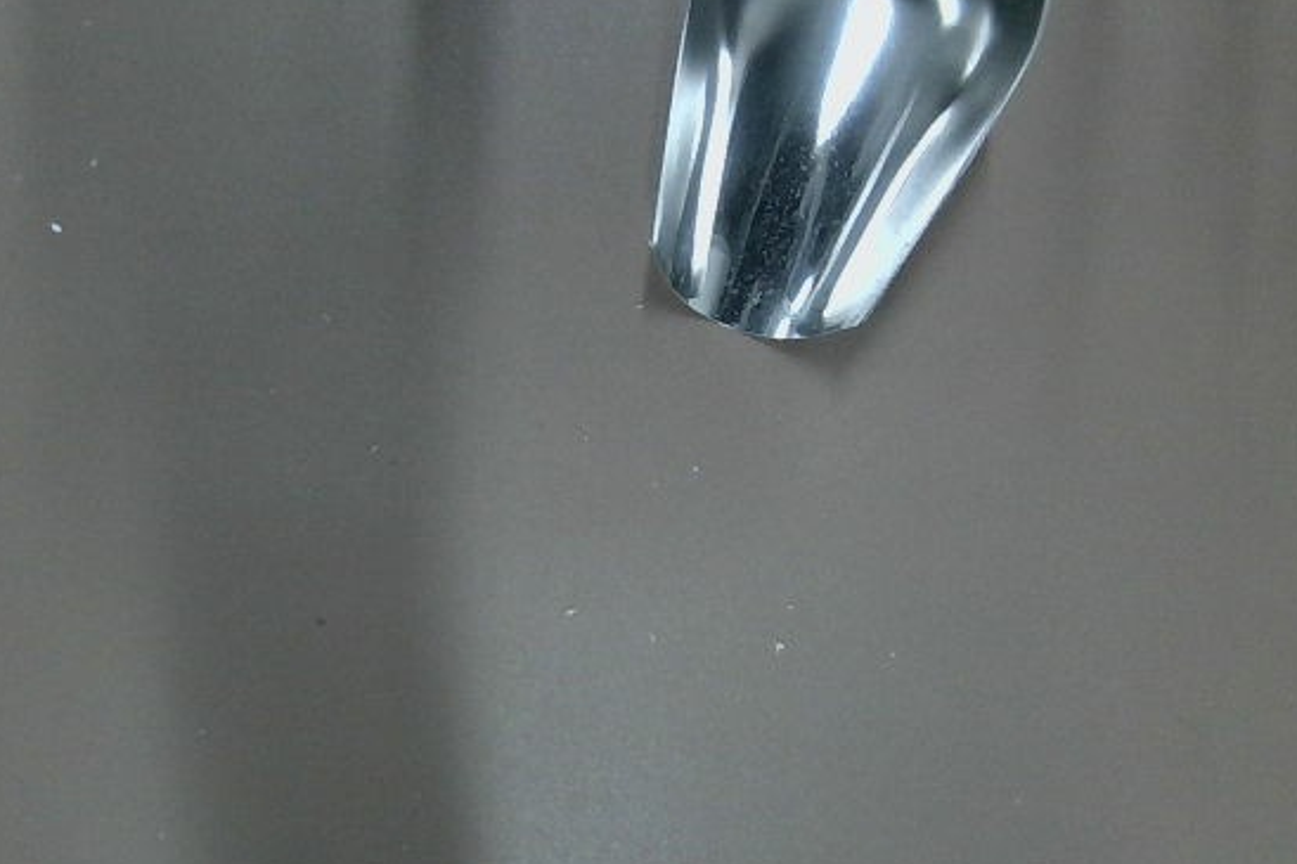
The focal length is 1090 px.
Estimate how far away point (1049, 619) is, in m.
0.350
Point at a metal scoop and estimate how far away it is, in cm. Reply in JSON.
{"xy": [867, 5], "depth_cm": 31.3}
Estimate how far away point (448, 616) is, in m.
0.347
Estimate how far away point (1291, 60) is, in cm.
34.0
